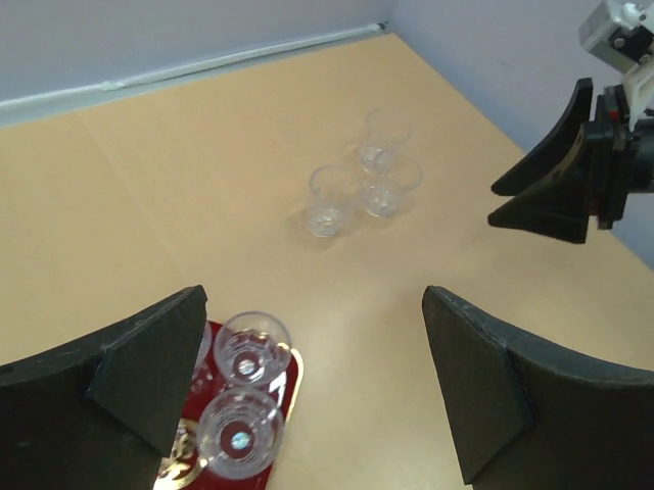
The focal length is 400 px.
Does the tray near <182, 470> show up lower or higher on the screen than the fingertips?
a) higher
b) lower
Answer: b) lower
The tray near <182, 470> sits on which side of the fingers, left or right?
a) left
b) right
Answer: a) left
